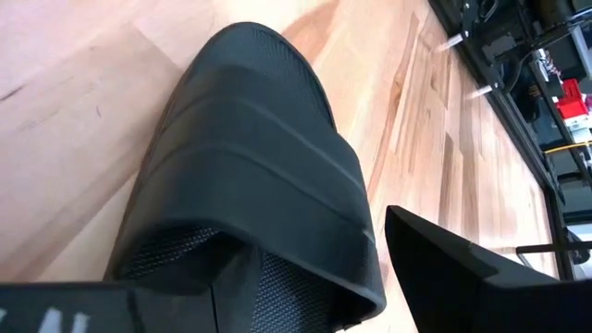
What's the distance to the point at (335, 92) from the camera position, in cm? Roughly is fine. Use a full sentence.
The z-distance from the camera to the point at (335, 92) is 23 cm.

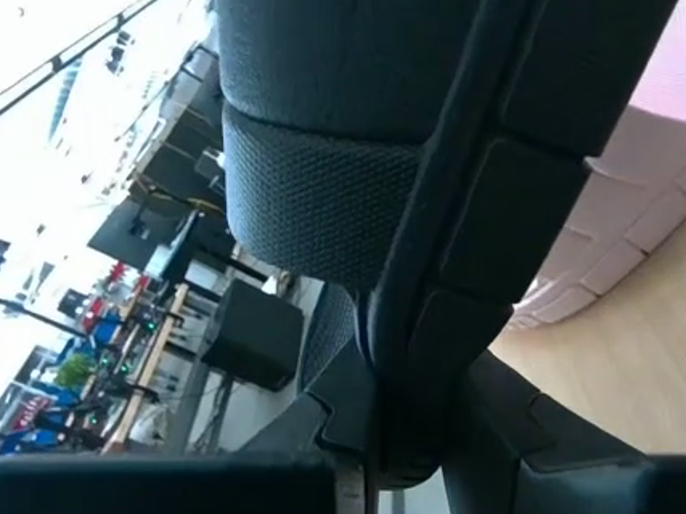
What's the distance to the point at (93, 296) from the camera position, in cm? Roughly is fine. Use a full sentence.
The z-distance from the camera to the point at (93, 296) is 373 cm.

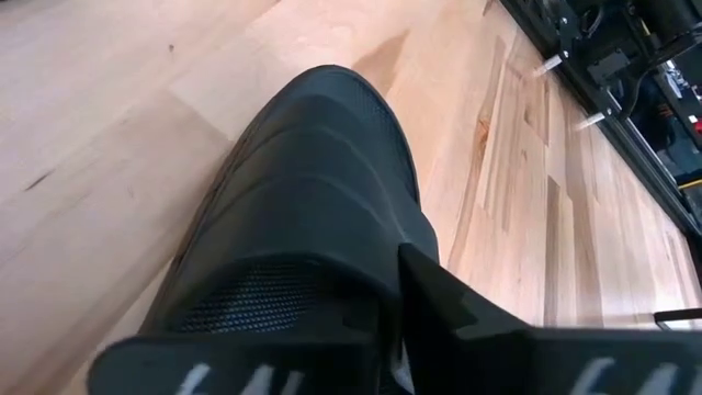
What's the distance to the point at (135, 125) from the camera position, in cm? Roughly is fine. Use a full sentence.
The z-distance from the camera to the point at (135, 125) is 13 cm.

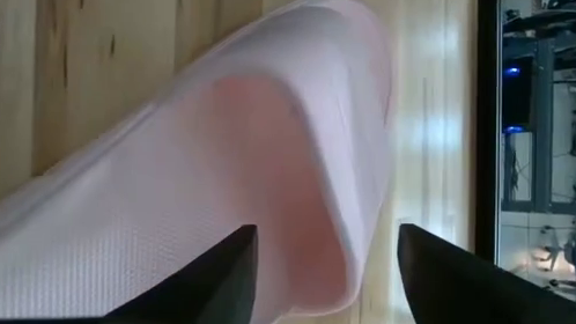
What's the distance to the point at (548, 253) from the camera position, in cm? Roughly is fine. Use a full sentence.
The z-distance from the camera to the point at (548, 253) is 311 cm.

